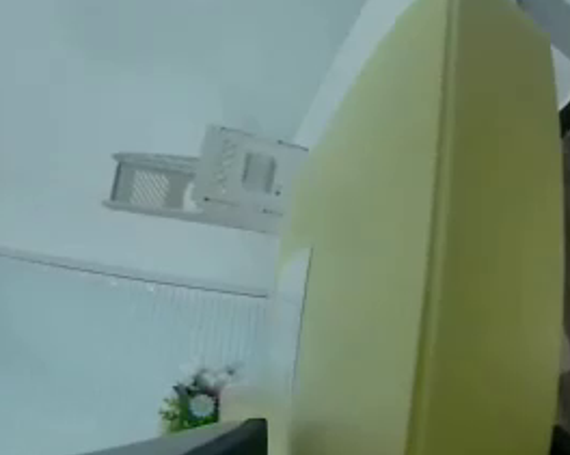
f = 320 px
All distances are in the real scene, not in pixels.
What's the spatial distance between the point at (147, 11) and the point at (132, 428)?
around 98.8 cm

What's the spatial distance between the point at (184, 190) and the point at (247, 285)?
around 53.2 cm

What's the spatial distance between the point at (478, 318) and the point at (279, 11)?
around 76.1 cm

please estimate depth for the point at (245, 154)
around 37.2 cm

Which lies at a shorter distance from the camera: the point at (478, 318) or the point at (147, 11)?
the point at (478, 318)

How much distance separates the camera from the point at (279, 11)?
around 64.7 cm

